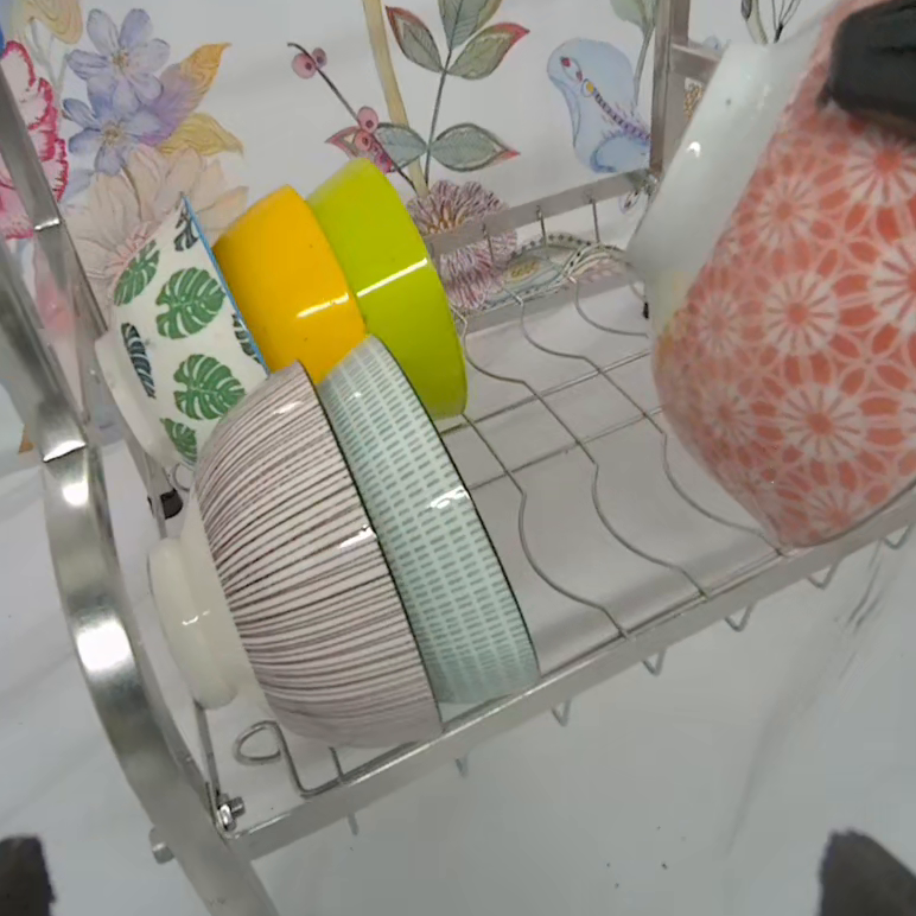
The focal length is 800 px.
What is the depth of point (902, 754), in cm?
27.8
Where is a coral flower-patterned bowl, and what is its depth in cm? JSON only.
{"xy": [892, 266], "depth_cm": 12.2}
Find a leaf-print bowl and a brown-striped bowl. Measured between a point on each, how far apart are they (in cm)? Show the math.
Leaf-print bowl: pixel (180, 330), depth ≈ 27.8 cm
Brown-striped bowl: pixel (323, 627), depth ≈ 19.4 cm
Difference across the image ≈ 9.8 cm
Depth difference = 27.8 − 19.4 = 8.4 cm
Total distance = √(difference across the image² + depth difference²) = √(9.8² + 8.4²) = 12.9 cm
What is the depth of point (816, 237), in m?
0.13
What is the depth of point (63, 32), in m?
0.41
